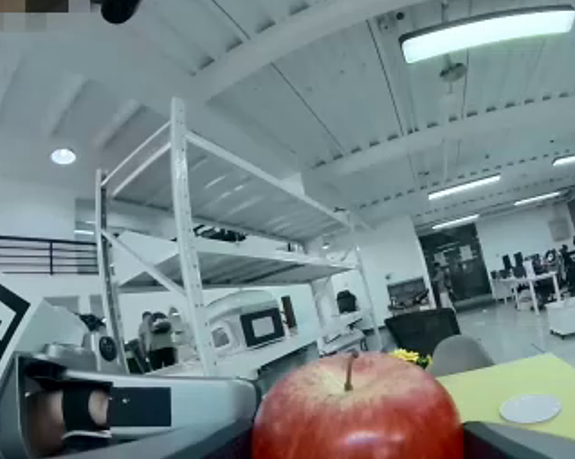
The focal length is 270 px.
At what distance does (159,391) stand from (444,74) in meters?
2.307

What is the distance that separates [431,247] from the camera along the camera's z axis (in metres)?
5.192

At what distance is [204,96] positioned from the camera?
1984 mm

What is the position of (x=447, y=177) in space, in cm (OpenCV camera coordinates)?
(279.6, -105.7, 440.2)

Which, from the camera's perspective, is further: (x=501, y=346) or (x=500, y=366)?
(x=501, y=346)

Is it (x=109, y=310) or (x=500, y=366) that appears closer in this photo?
(x=500, y=366)

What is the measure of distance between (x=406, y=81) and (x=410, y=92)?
177 millimetres

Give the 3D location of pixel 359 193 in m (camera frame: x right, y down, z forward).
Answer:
(1.246, -0.666, 4.770)

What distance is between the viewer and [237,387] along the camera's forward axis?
0.127 m

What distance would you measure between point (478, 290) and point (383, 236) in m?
2.338

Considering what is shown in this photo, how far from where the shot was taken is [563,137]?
2.976 meters

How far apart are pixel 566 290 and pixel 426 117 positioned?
168.08 inches

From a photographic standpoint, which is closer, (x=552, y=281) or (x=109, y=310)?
(x=109, y=310)

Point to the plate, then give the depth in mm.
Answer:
(530, 411), 370 mm

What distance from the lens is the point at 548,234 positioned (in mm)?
3892

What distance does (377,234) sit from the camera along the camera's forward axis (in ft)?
18.470

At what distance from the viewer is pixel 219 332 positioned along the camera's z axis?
1.132m

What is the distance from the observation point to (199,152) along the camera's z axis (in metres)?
1.177

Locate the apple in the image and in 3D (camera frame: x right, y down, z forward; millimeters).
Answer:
[357,452], at (15, 54, 51)
